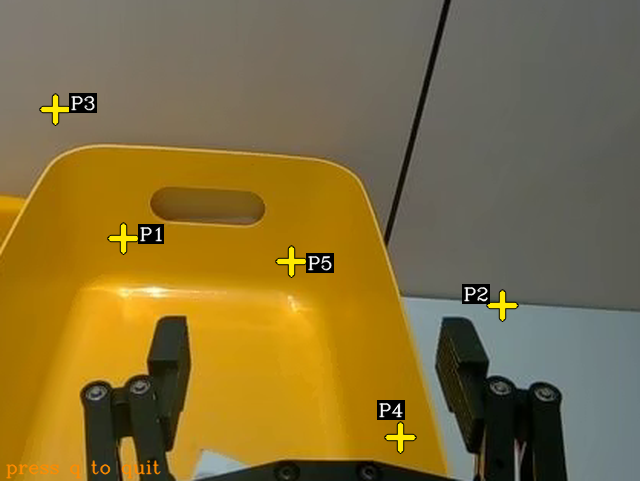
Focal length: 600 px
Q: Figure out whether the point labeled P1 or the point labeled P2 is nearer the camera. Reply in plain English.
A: The point labeled P1, by the look of it.
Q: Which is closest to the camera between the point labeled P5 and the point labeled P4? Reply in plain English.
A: The point labeled P4.
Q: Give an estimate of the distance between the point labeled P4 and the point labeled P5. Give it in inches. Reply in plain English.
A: Roughly 7.5 inches.
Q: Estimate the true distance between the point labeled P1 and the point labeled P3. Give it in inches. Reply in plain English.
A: Looks like 4.0 inches.
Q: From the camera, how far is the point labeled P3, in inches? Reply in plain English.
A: Depth: 14.8 inches.
